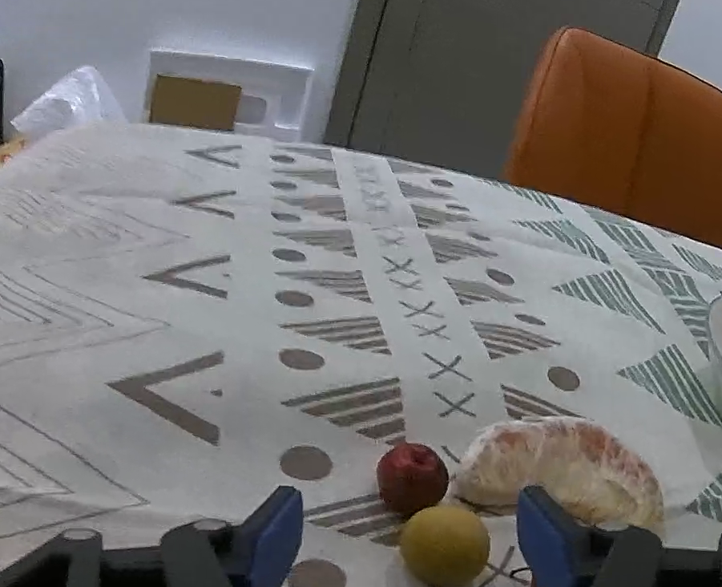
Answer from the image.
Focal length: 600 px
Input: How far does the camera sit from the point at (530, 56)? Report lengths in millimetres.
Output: About 1573 mm.
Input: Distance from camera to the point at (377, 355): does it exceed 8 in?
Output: Yes
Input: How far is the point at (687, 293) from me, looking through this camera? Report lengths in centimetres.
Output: I'd say 40.9 cm.
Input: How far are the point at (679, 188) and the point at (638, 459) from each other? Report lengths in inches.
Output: I'd say 27.8 in.
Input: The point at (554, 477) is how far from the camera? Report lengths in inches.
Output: Close to 8.2 in.
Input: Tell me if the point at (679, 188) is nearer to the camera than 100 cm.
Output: Yes
